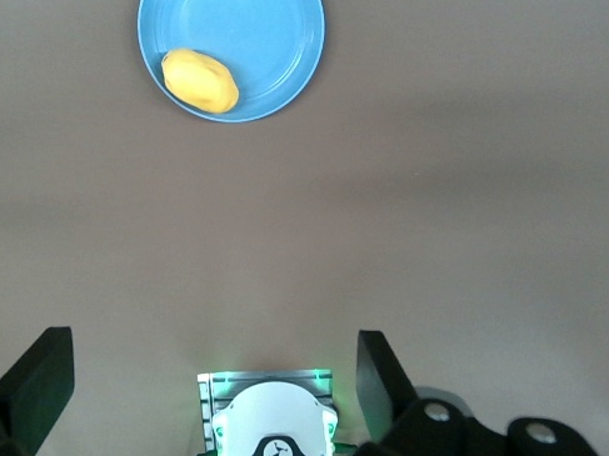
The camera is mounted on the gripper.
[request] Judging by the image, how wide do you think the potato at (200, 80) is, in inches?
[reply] 2.2 inches
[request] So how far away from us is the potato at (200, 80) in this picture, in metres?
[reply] 0.500 metres
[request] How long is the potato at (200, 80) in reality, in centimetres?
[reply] 8.7 centimetres
